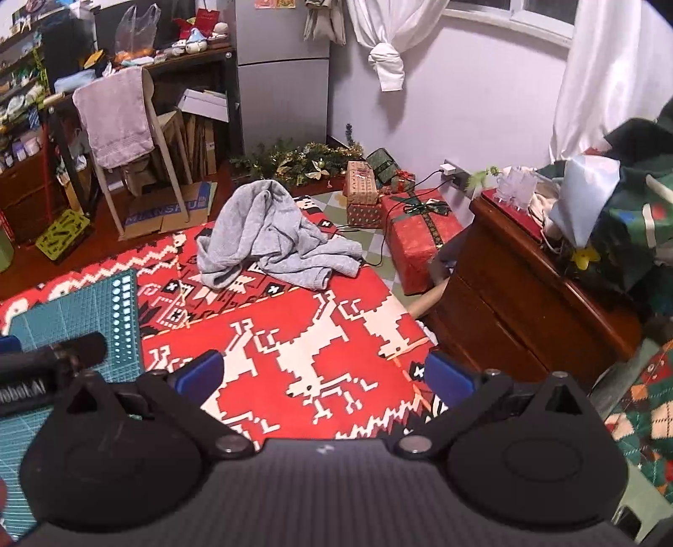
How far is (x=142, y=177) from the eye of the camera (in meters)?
1.50

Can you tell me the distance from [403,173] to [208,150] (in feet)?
3.58

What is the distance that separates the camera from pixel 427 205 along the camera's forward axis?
1.07 m

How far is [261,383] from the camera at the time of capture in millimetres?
334

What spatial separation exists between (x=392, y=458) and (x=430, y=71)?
1.36 meters

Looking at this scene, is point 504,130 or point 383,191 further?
point 383,191

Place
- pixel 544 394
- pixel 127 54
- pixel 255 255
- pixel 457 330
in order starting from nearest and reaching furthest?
pixel 544 394, pixel 255 255, pixel 457 330, pixel 127 54

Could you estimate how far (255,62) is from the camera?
1.27 m

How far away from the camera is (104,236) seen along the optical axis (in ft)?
4.31

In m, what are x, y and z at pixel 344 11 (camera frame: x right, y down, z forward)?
(0.097, -1.302, 1.117)

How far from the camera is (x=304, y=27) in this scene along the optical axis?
4.015 ft

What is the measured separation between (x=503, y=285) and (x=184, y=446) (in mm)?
755

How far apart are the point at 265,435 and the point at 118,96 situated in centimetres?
119.8

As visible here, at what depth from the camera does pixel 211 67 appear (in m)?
1.32

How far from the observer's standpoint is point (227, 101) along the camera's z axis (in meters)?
1.43

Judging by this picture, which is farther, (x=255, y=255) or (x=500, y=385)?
(x=255, y=255)

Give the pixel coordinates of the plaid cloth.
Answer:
(644,421)

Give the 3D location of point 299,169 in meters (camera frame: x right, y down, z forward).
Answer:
(-0.134, -0.562, 1.578)
